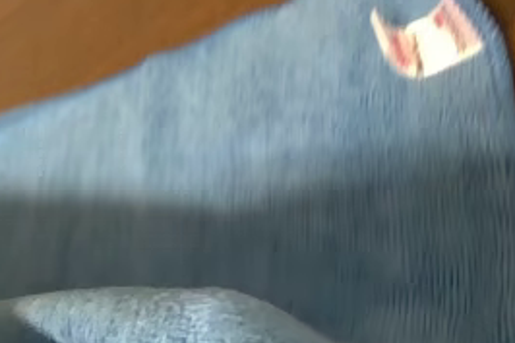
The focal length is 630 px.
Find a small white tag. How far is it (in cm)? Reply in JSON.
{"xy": [424, 45], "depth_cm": 20.0}
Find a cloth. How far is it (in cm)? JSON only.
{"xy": [231, 231], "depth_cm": 22.1}
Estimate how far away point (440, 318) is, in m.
0.172
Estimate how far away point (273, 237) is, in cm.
21.1
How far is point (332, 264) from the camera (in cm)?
19.6
